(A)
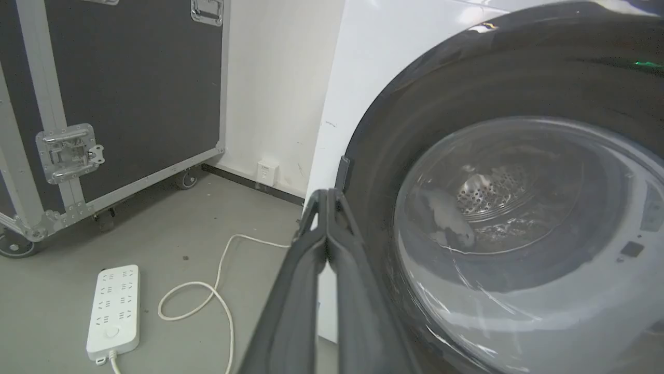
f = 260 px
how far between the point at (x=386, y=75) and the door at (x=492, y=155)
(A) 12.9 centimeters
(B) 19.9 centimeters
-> B
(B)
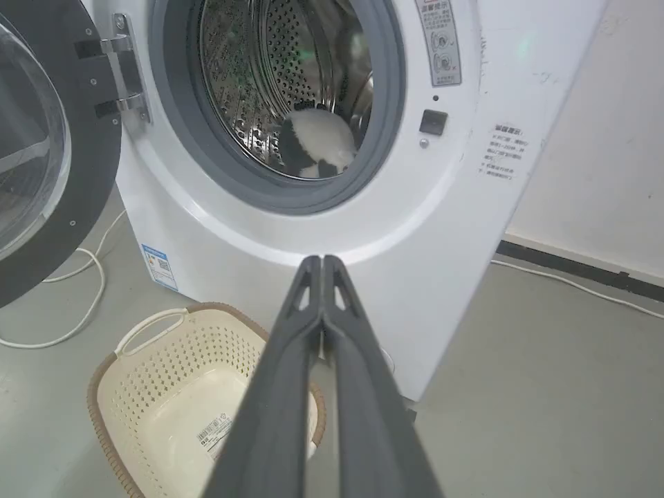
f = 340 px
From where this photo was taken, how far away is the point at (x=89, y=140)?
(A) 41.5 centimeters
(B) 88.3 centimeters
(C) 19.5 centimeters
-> A
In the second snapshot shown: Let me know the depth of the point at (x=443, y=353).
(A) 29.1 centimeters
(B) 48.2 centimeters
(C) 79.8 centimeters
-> B
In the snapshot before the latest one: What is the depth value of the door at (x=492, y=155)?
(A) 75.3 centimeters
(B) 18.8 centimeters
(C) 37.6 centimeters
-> C
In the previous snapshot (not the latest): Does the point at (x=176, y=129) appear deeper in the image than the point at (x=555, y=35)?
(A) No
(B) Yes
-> B
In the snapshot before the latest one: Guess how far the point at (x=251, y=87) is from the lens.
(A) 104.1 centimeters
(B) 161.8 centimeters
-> A
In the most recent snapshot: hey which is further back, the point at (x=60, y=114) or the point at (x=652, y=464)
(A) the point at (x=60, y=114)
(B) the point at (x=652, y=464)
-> B
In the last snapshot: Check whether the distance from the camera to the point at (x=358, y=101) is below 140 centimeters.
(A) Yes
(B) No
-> A
